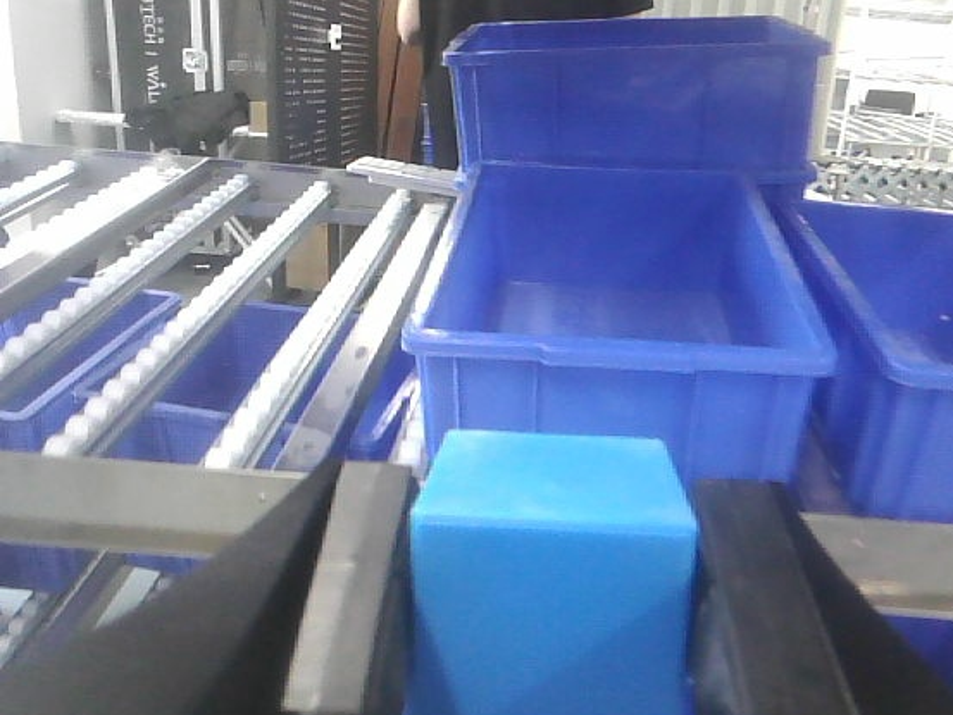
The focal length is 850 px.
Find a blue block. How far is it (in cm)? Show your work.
Pixel: (552, 634)
Edges: (414, 613), (690, 613)
Span in pixels = 690 - 414 = 276 px
Physical span ≈ 3.3 cm
Depth = focal length · physical span / span in pixels = 850 · 3.3 / 276 = 10.2 cm
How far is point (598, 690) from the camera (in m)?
0.107
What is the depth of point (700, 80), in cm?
107.9
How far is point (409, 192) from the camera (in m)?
1.520
